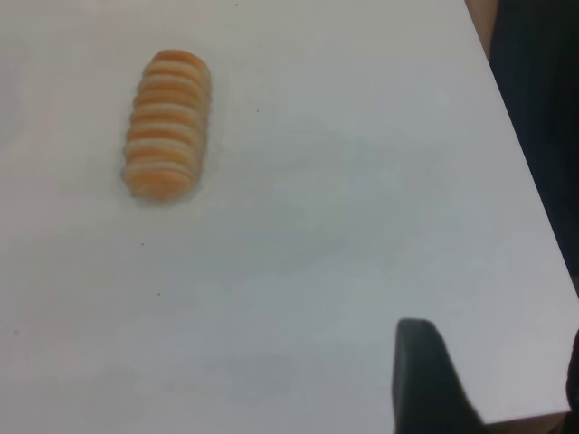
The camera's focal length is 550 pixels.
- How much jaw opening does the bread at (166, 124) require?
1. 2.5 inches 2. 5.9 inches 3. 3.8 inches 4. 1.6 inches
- 1
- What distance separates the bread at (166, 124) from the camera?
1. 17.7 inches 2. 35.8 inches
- 1
